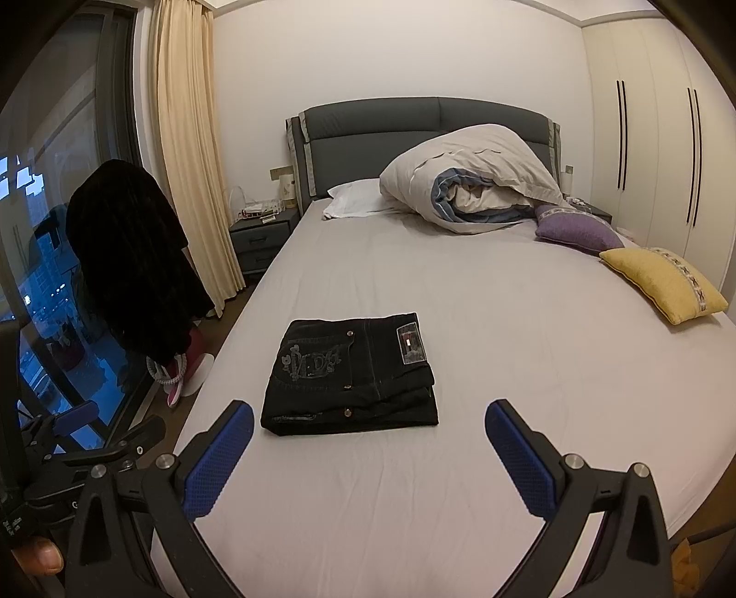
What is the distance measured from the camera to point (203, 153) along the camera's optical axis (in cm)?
145.6

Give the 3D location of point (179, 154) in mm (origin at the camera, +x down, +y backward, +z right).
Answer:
(-1028, -1230, -1149)

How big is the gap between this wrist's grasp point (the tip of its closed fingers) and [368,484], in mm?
297

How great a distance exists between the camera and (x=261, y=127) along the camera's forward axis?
168.7 cm

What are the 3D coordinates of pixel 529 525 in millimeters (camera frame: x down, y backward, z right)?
(271, -263, 216)

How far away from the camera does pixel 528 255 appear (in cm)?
87.7

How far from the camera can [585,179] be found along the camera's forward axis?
2.030m

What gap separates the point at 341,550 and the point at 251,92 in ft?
8.272

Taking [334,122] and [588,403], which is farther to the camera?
[334,122]

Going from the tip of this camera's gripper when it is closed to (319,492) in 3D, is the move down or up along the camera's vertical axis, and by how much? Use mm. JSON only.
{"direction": "down", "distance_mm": 204}

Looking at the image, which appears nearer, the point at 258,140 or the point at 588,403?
the point at 588,403

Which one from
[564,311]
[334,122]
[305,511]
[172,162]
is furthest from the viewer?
[334,122]

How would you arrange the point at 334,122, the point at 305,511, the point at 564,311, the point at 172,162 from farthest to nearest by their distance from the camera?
the point at 334,122 → the point at 172,162 → the point at 564,311 → the point at 305,511

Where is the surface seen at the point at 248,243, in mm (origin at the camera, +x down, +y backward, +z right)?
(-587, -1916, -882)

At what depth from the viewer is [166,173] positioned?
1176 mm

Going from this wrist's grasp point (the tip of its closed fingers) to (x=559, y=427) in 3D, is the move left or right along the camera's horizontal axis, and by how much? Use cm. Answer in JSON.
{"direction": "right", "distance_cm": 30.9}

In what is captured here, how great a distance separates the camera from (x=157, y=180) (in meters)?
1.165

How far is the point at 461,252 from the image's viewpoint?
3.045ft

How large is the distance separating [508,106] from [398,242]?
1868 millimetres

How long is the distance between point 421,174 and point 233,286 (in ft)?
5.325

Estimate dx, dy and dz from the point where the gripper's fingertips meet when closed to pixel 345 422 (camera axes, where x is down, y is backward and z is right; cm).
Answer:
(11.9, -30.0, -3.6)

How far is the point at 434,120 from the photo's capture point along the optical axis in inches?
66.01

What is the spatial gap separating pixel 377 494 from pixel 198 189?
1.953m

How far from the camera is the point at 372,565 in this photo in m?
0.258

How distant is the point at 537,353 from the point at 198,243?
1.918 meters

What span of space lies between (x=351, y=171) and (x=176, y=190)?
1199 millimetres

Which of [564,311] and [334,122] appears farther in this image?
[334,122]
